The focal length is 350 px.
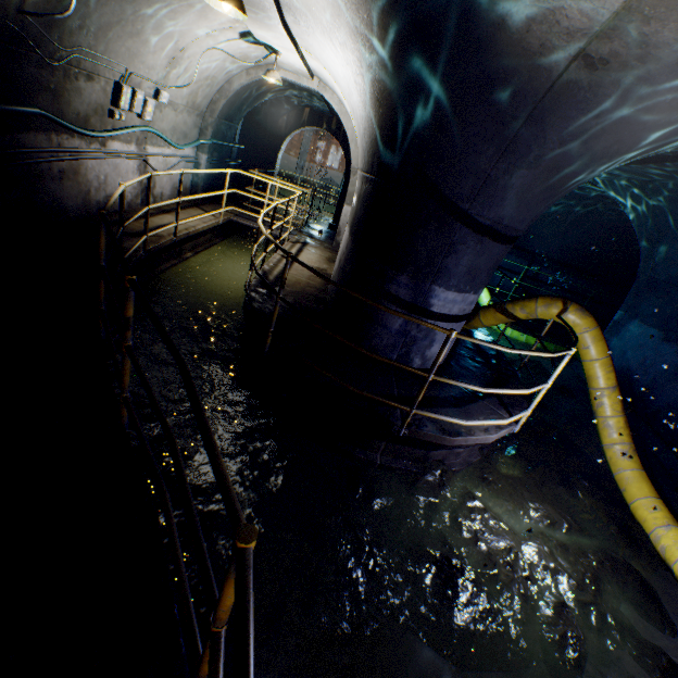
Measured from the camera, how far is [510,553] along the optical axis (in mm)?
3586

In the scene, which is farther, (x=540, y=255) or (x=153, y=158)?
(x=540, y=255)

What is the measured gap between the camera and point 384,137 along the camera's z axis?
4.17m

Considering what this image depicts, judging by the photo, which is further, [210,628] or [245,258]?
[245,258]

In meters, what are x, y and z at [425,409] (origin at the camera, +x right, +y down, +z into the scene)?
(1.07, 0.87, 4.31)

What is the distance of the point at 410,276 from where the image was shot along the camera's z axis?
4.52 metres

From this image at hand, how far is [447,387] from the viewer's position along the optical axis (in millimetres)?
4991

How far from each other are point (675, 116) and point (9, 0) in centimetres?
646

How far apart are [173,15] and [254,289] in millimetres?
4527

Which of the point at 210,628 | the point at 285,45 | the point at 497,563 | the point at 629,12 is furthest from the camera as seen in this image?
the point at 285,45

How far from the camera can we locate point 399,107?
375 centimetres

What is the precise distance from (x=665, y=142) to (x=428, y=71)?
2654 mm

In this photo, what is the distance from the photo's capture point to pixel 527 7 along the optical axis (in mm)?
2470

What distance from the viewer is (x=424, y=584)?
10.7ft

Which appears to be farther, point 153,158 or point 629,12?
point 153,158

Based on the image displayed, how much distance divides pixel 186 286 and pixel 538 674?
782 centimetres

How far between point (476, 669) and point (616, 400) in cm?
453

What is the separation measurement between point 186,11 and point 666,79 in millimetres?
6634

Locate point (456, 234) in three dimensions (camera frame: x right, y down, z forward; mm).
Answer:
(1416, -1259, 4179)

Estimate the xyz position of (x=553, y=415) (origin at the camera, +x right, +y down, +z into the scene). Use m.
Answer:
(4.57, 1.63, 7.37)

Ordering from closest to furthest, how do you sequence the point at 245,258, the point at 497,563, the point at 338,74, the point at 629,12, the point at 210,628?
the point at 210,628
the point at 629,12
the point at 497,563
the point at 338,74
the point at 245,258

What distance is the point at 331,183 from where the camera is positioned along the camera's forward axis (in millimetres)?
29851

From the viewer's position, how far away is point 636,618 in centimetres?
364
